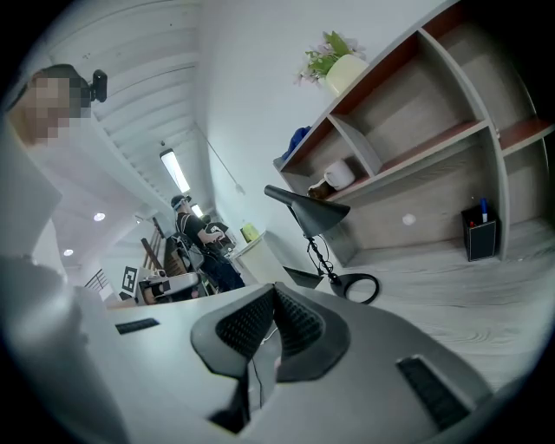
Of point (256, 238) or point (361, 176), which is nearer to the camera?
point (361, 176)

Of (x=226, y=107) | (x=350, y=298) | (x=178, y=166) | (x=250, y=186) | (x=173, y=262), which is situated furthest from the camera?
(x=173, y=262)

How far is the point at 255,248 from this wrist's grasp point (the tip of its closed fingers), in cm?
107.0

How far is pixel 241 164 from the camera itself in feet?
3.802

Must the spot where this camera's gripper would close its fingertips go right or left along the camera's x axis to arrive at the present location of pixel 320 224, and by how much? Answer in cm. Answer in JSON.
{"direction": "right", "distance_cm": 11.4}

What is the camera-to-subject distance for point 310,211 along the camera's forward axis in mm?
346

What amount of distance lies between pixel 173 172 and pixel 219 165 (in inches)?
31.01

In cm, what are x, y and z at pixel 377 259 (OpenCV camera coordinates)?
(42.1, 16.1, 46.6)

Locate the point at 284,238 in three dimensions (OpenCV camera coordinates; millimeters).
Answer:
(73, 182, 1373)

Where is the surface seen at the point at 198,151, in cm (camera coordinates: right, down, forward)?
(-145.0, -128.0, 200.4)

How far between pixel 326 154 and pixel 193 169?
2773 mm

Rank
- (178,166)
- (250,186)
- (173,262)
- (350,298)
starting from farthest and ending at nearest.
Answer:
(173,262)
(178,166)
(250,186)
(350,298)

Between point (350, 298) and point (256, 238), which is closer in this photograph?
point (350, 298)

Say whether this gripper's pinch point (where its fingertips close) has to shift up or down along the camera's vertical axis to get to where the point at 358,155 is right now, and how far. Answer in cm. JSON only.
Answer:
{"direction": "up", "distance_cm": 22.6}

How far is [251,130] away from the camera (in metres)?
0.771

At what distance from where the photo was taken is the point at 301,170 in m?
0.598

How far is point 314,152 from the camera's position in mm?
517

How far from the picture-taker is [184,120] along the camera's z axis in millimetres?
1344

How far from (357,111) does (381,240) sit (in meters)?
0.514

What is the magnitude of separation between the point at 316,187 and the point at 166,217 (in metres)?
3.747

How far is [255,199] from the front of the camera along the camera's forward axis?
136.2 centimetres

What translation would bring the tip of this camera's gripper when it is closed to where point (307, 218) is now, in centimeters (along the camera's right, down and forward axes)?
(8.8, -6.0, 24.7)

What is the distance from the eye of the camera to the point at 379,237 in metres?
0.490

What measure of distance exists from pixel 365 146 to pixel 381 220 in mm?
299

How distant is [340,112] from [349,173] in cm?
19.8

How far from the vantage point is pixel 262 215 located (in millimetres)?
1468
